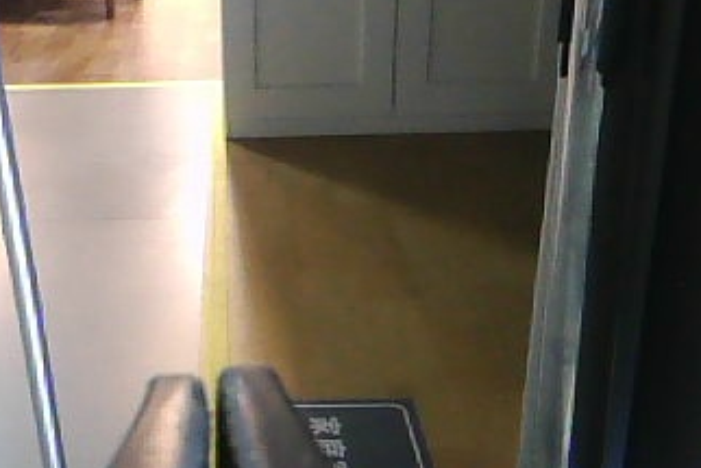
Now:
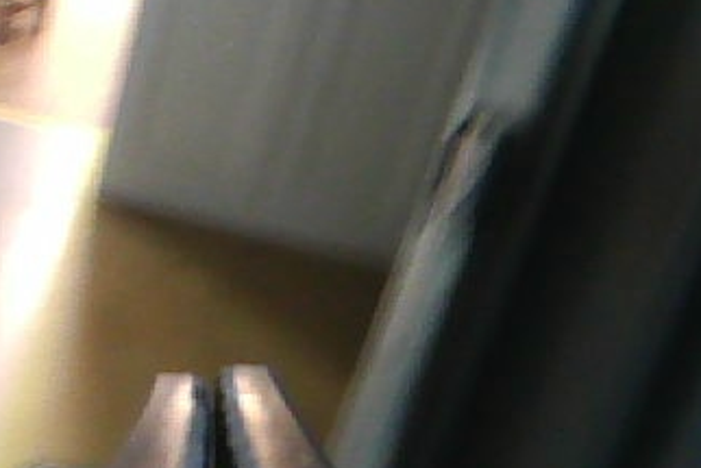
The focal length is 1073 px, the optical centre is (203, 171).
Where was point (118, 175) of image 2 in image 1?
[244, 117]
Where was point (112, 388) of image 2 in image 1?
[294, 320]
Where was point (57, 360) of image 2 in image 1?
[235, 305]
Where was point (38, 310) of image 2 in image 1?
[204, 263]
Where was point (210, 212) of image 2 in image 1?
[347, 127]
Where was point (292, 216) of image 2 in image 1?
[431, 109]
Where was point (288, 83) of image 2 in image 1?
out of view
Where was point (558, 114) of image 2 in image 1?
out of view
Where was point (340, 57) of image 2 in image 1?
out of view
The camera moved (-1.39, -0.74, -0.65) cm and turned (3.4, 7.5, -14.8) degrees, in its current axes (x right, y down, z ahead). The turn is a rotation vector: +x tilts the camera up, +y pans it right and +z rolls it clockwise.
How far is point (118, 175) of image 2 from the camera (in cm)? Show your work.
Same point in image 1: (244, 117)
Lens distortion: small
Without the rotation = (244, 117) rotated by (-3.4, -7.5, 14.8) degrees = (109, 174)
Parallax in x = 109 - 118 = -9 px, too small to triangulate
Estimated depth ≈ 300.9 cm
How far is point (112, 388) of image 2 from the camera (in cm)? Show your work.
Same point in image 1: (294, 320)
Lens distortion: small
Without the rotation = (294, 320) rotated by (-3.4, -7.5, 14.8) degrees = (105, 385)
Parallax in x = 105 - 112 = -7 px, too small to triangulate
Estimated depth ≈ 206.7 cm
